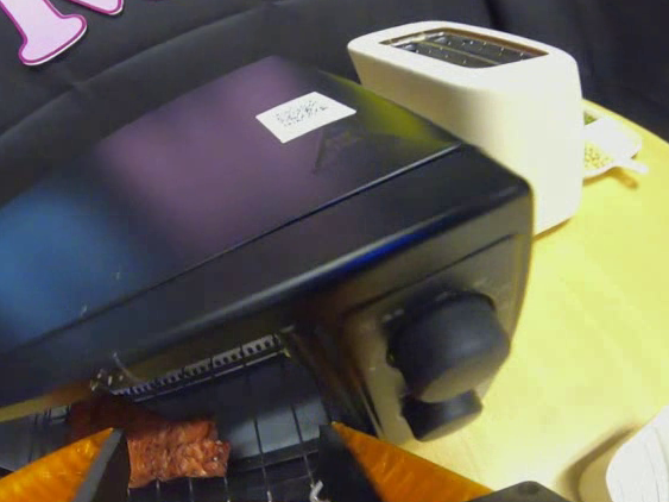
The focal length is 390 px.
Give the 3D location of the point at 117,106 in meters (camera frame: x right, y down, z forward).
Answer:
(-0.309, -0.263, 0.488)

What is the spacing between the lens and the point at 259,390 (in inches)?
10.38

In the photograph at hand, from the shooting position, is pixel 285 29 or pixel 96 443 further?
pixel 285 29

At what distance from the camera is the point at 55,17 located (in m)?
0.360

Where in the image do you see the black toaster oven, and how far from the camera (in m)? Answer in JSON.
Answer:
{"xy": [204, 227], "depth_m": 0.110}

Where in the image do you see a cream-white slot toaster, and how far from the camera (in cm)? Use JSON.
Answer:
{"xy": [490, 108], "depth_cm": 22.2}

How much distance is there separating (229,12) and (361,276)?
0.589m

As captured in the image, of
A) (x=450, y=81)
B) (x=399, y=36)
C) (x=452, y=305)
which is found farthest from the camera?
(x=399, y=36)

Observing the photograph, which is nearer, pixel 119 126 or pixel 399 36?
pixel 399 36

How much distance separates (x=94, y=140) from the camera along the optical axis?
1.638 feet

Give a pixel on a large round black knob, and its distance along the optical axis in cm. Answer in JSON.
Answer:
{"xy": [448, 346], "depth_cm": 10.0}

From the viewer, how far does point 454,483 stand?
95 millimetres

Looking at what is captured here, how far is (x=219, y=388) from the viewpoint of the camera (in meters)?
0.270

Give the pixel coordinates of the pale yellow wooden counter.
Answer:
(644, 311)

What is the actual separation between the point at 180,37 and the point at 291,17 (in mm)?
180

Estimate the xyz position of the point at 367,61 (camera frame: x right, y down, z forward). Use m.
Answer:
(0.045, -0.201, 0.326)

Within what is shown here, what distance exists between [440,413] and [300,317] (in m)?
0.091

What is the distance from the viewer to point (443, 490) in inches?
3.58

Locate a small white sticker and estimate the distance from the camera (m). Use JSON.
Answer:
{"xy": [305, 117], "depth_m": 0.147}

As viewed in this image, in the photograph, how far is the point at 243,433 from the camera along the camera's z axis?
0.788 feet

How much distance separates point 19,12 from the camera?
0.323 m

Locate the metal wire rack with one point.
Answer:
(252, 430)
